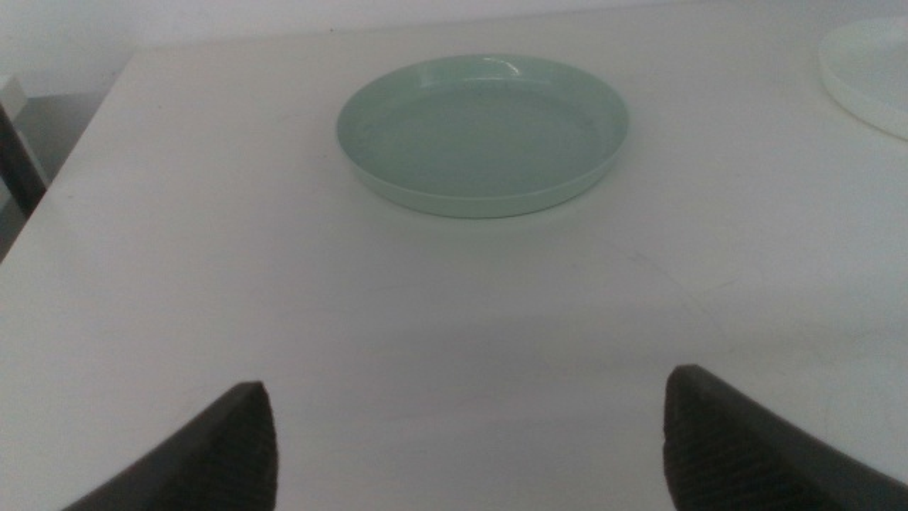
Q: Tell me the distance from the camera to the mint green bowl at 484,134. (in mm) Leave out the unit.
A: 431
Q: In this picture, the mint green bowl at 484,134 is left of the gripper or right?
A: right
